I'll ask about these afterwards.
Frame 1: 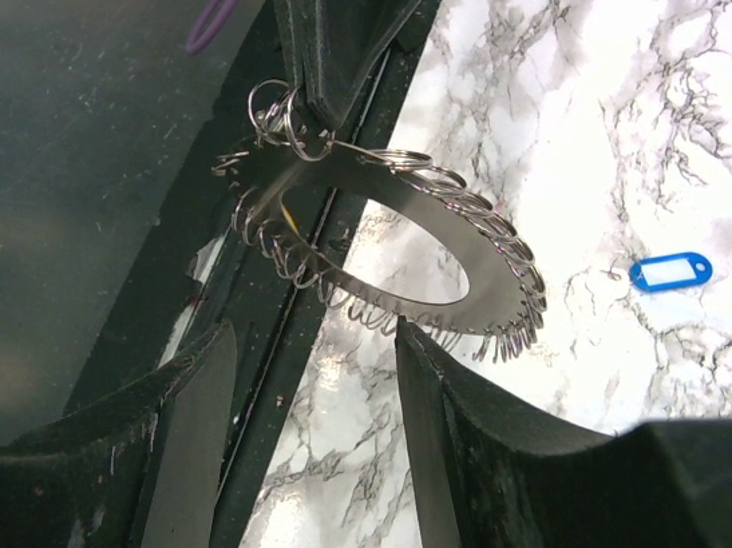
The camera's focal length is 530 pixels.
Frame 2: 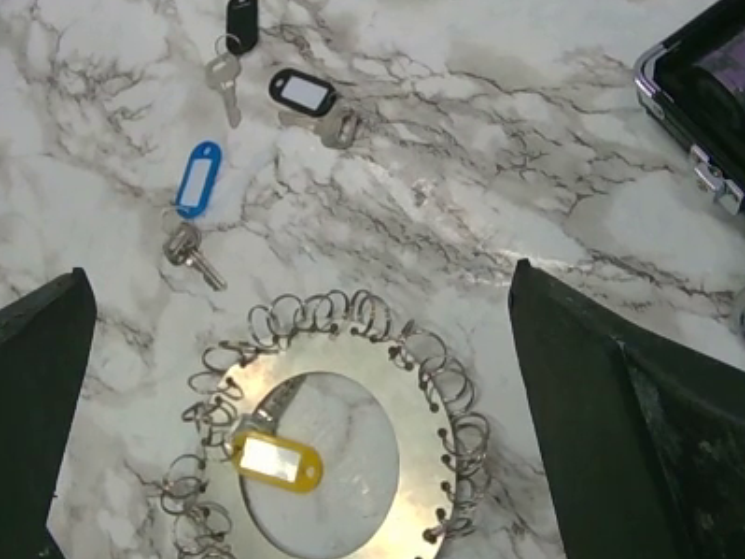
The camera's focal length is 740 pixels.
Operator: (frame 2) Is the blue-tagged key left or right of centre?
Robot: Left
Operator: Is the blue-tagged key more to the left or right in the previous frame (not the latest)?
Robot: Right
